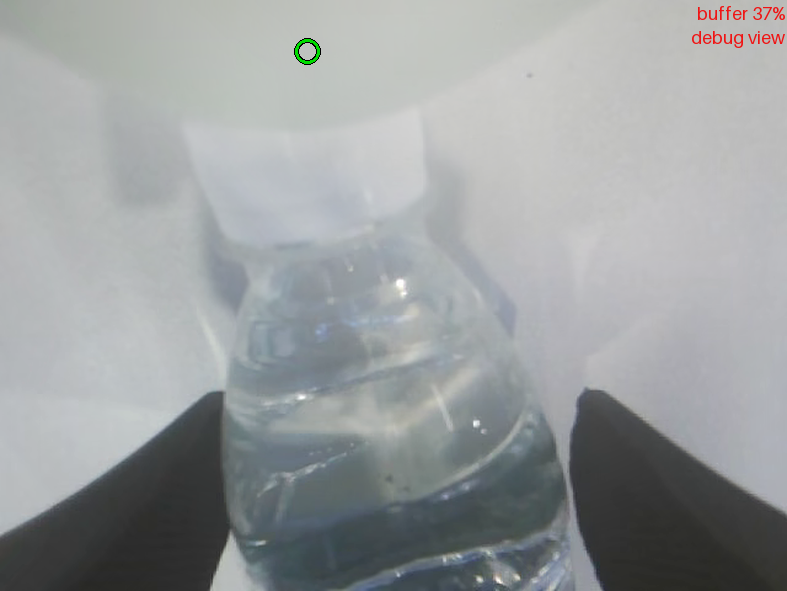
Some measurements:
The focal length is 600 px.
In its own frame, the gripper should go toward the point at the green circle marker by 2 centimetres to the left and 7 centimetres up.
